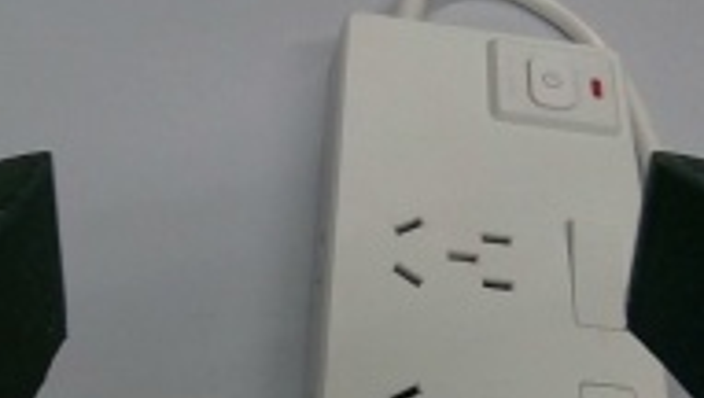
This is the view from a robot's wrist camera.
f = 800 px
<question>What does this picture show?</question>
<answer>A white power strip with a switch and a cord lies on a plain grey surface, with two dark gripper fingers at the sides of the view.</answer>
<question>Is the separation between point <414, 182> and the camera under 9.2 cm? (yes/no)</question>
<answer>no</answer>
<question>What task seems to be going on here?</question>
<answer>The open gripper seems to be approaching a power strip, though what it will do with it isn't clear.</answer>
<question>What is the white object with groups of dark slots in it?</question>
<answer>A power strip</answer>
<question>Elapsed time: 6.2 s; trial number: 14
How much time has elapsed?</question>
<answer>6.2 s</answer>
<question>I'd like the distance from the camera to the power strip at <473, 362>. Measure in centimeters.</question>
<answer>19.6 cm or so.</answer>
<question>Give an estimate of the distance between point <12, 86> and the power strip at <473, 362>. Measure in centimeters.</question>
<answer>Around 15.7 cm.</answer>
